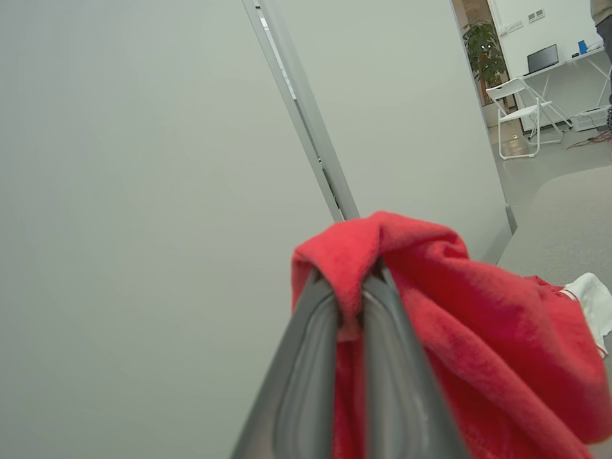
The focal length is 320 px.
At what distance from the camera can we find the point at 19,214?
383mm

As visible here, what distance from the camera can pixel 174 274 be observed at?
1.616 feet

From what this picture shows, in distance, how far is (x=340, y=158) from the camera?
725mm

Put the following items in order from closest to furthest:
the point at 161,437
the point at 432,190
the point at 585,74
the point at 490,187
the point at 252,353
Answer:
1. the point at 161,437
2. the point at 252,353
3. the point at 432,190
4. the point at 490,187
5. the point at 585,74

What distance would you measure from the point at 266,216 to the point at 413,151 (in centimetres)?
55.0

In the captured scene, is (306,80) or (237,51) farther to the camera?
(306,80)

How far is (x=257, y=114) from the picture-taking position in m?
0.595

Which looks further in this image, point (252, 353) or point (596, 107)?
point (596, 107)

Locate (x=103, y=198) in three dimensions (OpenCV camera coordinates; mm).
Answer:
(-267, -42, 436)

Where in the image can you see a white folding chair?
(523, 108)

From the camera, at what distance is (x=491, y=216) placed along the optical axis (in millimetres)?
1208

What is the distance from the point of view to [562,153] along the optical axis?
2.475m

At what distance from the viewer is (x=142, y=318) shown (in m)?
0.463

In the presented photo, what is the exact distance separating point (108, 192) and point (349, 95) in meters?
0.567

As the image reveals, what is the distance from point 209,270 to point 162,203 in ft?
0.417

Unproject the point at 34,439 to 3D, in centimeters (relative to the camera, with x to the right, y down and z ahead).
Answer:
(-31.9, 24.8, 38.4)

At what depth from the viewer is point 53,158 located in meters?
0.403

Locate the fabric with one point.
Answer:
(494, 331)

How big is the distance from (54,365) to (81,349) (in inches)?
1.23
